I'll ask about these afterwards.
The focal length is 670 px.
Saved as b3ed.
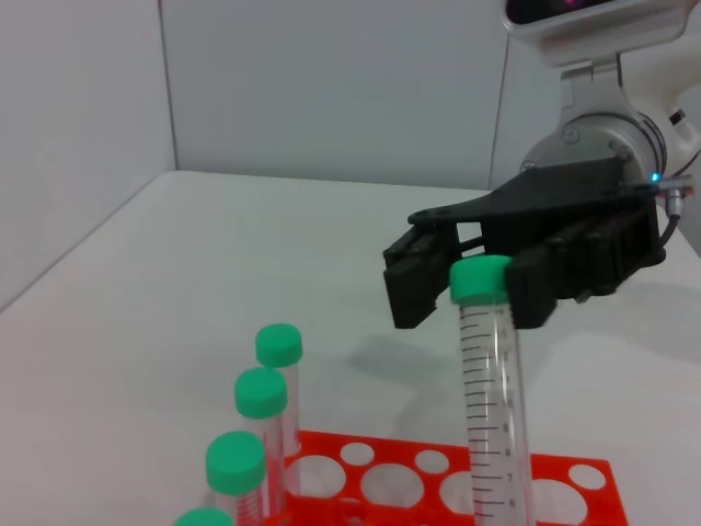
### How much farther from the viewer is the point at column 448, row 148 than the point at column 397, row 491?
43.2 centimeters behind.

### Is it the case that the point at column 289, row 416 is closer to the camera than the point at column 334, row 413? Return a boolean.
True

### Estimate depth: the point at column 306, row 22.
That's 70.7 centimeters.

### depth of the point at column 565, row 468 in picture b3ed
Roughly 31.7 centimeters from the viewpoint.

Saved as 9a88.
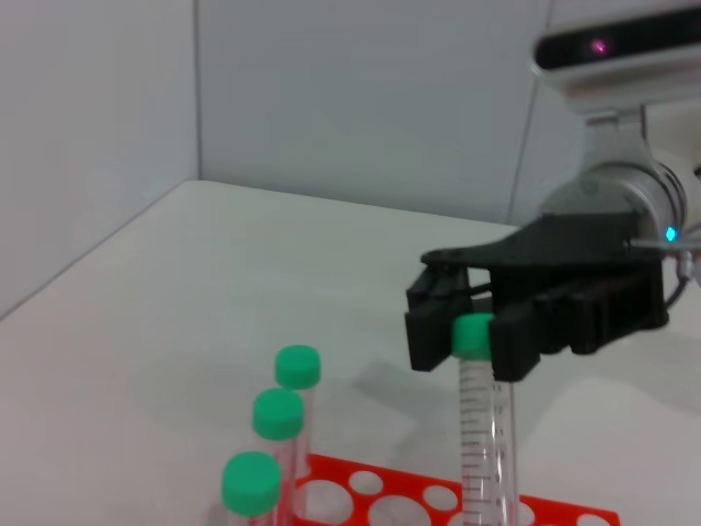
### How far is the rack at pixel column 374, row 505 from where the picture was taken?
It's roughly 31.3 centimeters from the lens.

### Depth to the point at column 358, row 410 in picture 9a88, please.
Approximately 45.2 centimeters.

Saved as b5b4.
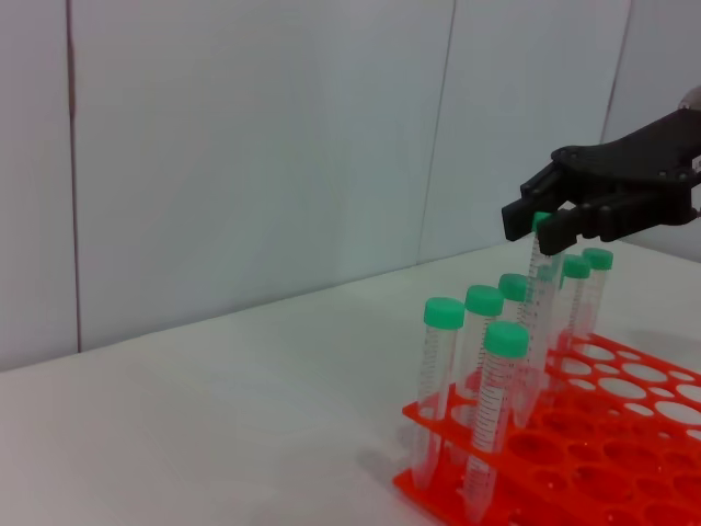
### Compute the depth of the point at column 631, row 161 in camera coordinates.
The camera is 38.1 centimeters from the point at column 631, row 161.

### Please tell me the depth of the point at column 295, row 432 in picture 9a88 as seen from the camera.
26.5 centimeters or so.

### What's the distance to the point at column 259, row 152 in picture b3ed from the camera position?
Around 78.7 centimeters.

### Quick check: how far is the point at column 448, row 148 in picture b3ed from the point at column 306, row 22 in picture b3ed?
approx 20.7 centimeters

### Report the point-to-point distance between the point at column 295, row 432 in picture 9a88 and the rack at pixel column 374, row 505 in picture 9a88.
Just about 7.5 centimeters.

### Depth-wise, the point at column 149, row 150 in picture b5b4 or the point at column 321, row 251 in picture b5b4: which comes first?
The point at column 149, row 150 in picture b5b4 is nearer.

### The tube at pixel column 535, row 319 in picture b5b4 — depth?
It's 40.2 centimeters away.

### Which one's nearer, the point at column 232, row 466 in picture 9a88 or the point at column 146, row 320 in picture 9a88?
It looks like the point at column 232, row 466 in picture 9a88 is nearer.

